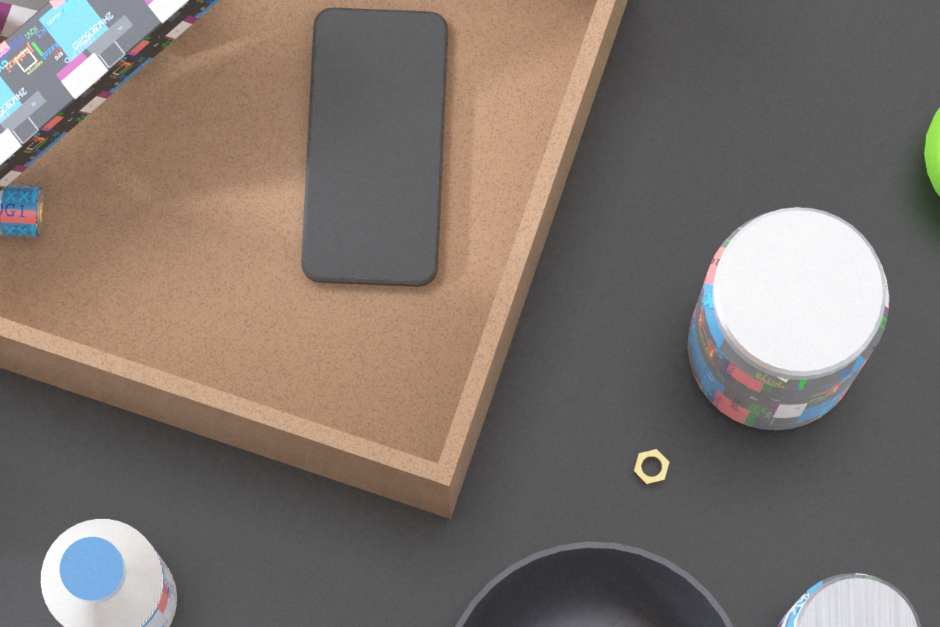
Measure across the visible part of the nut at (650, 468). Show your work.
Actual size: about 1.9 cm
Endpoints: (646, 485), (656, 449)
Apparent size = sqrt((656 - 646)^2 + (485 - 449)^2) = 37 px
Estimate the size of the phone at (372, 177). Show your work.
Actual size: about 14.6 cm
Endpoints: (368, 284), (380, 9)
Apparent size = sqrt((380 - 368)^2 + (284 - 9)^2) = 275 px
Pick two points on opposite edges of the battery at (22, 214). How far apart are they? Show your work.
Actual size: about 2.5 cm
Endpoints: (22, 186), (22, 236)
Apparent size = 236 - 186 = 50 px
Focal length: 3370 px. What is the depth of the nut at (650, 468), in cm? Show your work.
Distance from the camera = focal length * actual size / apparent size = 3370 * 1.9 / 37 = 173.1 cm
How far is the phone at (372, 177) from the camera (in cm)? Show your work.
Distance from the camera = focal length * actual size / apparent size = 3370 * 14.6 / 275 = 178.9 cm
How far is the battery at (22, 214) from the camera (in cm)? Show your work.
Distance from the camera = focal length * actual size / apparent size = 3370 * 2.5 / 50 = 168.5 cm
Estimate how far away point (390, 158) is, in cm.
173.7
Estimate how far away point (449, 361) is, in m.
1.73
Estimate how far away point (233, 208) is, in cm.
174.1
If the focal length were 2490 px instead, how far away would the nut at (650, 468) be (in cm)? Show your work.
Distance from the camera = focal length * actual size / apparent size = 2490 * 1.9 / 37 = 127.9 cm
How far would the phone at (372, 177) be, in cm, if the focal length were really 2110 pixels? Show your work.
Distance from the camera = focal length * actual size / apparent size = 2110 * 14.6 / 275 = 112.0 cm
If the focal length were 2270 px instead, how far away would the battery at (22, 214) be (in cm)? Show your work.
Distance from the camera = focal length * actual size / apparent size = 2270 * 2.5 / 50 = 113.5 cm
